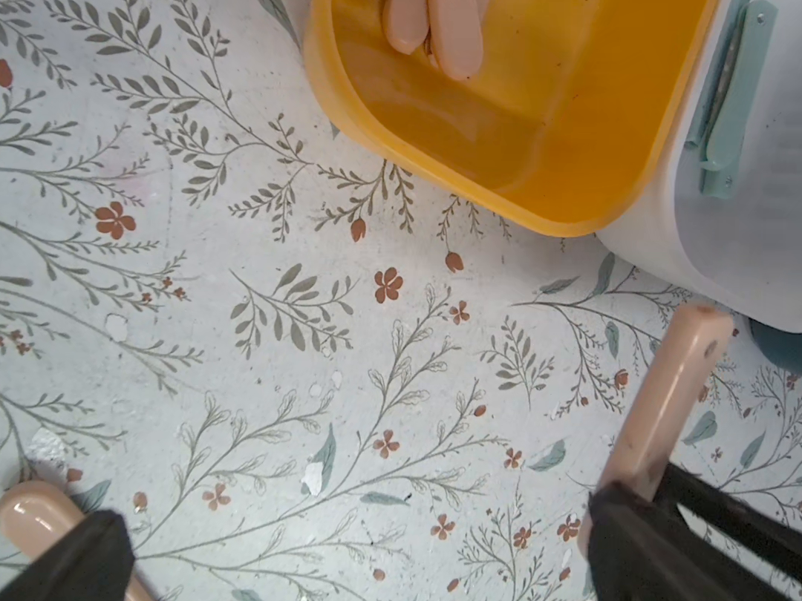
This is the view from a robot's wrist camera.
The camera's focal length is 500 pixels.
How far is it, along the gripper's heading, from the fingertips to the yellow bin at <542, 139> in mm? 204
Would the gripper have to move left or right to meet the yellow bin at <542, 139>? right
